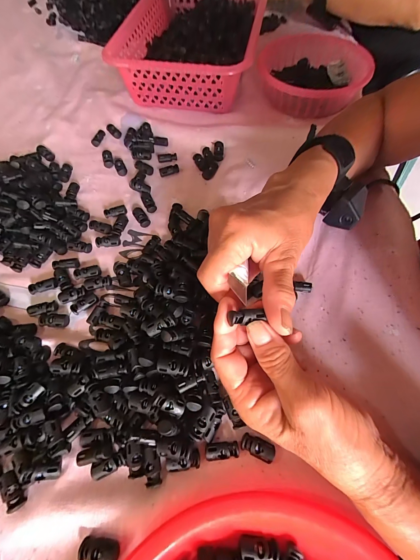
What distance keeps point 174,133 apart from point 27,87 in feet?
1.019

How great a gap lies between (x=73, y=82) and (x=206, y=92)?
0.259 metres

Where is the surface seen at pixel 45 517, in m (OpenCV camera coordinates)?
(-0.127, 0.183, 0.198)

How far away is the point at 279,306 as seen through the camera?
0.579 feet

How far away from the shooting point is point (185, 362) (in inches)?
8.86

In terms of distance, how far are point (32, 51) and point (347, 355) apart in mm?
754

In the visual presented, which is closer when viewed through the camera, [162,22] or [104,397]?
[104,397]

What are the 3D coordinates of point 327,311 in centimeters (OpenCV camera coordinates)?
(12.3, 3.3, 26.9)

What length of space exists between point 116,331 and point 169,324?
0.201 feet

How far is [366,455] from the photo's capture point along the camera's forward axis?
0.494 ft

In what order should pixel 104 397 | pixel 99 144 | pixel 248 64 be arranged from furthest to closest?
pixel 99 144
pixel 248 64
pixel 104 397

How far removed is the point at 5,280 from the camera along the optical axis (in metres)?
0.294

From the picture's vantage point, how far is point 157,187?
1.149 ft

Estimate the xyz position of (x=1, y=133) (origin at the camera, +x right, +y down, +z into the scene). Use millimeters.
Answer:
(-333, -233, 409)

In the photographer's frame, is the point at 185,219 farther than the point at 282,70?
No

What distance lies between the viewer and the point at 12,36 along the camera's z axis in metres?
0.537

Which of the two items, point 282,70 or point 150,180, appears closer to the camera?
point 150,180

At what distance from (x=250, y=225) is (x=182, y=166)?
230mm

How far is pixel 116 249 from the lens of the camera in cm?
30.9

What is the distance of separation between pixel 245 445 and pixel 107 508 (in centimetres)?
11.5

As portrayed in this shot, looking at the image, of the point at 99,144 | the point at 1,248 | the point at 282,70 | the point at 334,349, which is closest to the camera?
the point at 334,349

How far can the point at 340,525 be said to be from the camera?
176mm

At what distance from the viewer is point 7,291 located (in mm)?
287
